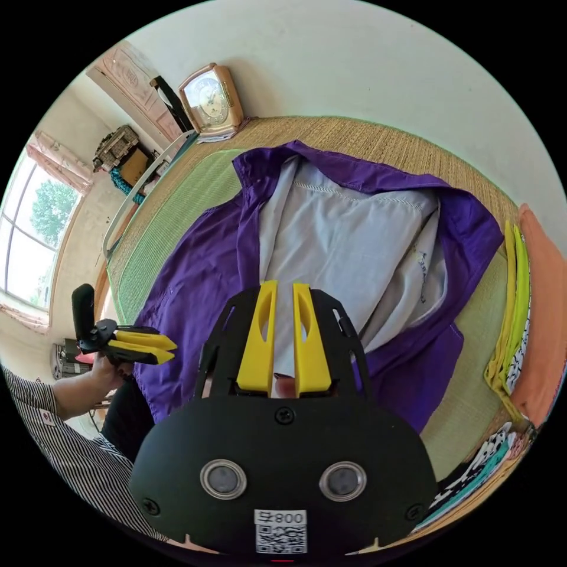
Query: At what distance from the camera does point (281, 220) appear, in centimeters?
Result: 30.4 centimeters
Query: Which is the more faraway one, point (375, 204) or point (195, 331)?
Result: point (195, 331)
Query: need distance point (195, 331) to point (234, 173)
Give it in centimeters.
Result: 43.6 centimeters
